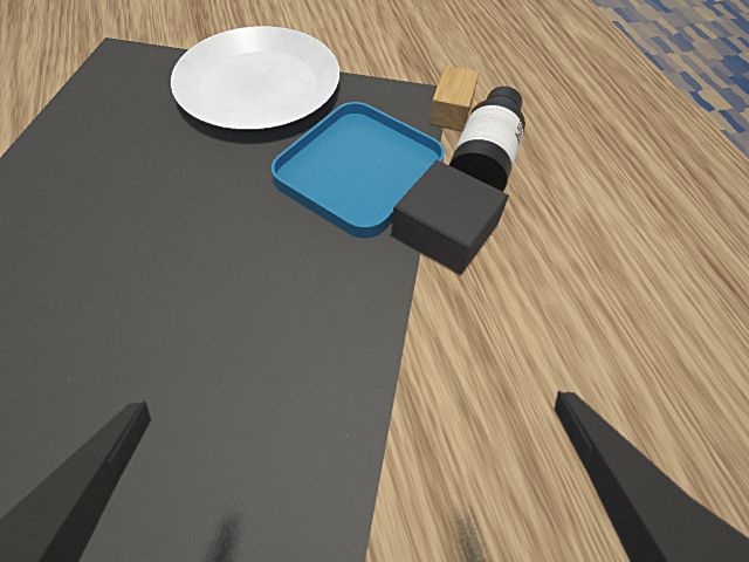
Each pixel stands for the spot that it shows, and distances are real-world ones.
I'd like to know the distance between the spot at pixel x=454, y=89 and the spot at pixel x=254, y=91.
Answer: 177 mm
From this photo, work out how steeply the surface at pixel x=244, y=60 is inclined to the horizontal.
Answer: 0 deg
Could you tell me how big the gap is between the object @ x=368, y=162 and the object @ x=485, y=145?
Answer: 9 mm
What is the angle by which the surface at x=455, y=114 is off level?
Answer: 90 deg
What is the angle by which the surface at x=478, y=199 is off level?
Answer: 0 deg
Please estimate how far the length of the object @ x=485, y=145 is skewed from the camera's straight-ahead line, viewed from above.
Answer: 19 deg
